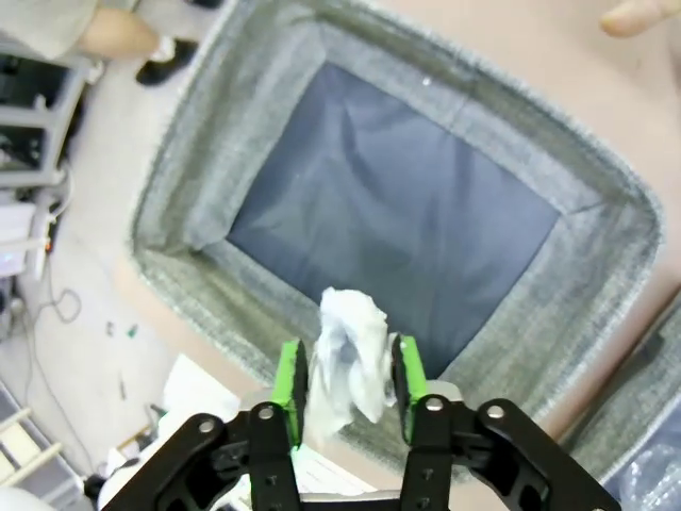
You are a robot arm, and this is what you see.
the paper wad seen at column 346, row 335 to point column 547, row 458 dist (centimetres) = 8
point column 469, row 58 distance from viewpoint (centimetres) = 16
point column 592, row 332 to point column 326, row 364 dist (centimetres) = 15
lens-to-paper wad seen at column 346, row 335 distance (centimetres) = 13
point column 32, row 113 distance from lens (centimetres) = 115
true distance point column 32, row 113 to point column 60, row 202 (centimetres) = 56
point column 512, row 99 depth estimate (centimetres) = 18
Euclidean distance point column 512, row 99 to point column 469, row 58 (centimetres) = 4
